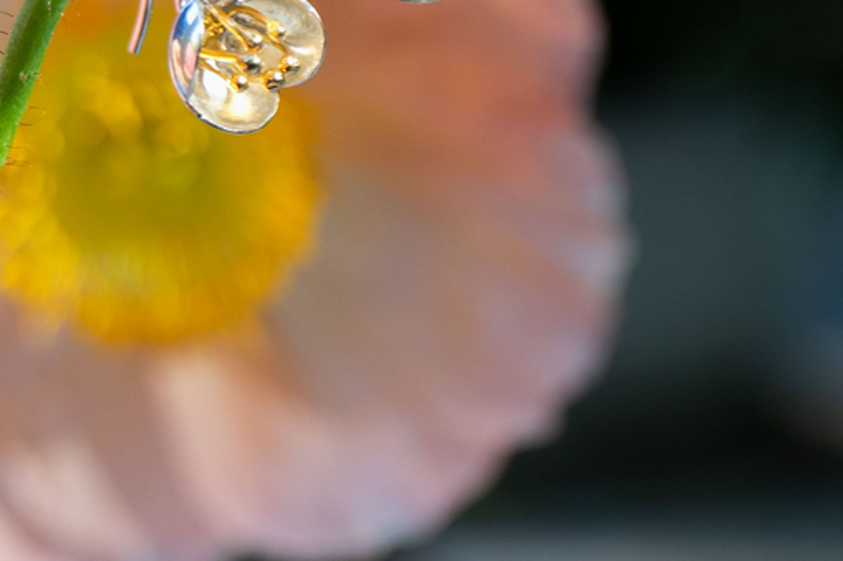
* **depth to the yellow flower center at pixel (144, 204):** 0.210 metres
* **the silver flower earring at pixel (232, 9) observed depth:** 0.132 metres
* **depth at the spot at pixel (456, 409):** 0.201 metres
* **the spot at pixel (307, 176) camera distance:** 0.213 metres
* **depth reading for the spot at pixel (595, 239):** 0.196 metres
* **depth of the spot at pixel (423, 442):** 0.202 metres
* **estimated 3D distance, the yellow flower center at pixel (144, 204) to the silver flower earring at pixel (232, 9):** 0.080 metres
